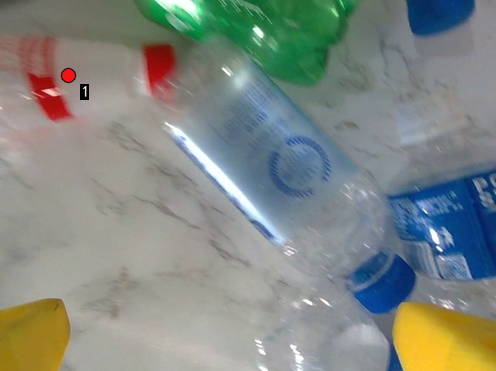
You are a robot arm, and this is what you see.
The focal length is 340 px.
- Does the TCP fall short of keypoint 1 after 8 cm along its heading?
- yes
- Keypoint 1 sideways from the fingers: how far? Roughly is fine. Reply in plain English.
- It comes to 9 cm left.
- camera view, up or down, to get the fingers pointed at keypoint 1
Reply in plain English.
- The gripper should go up.
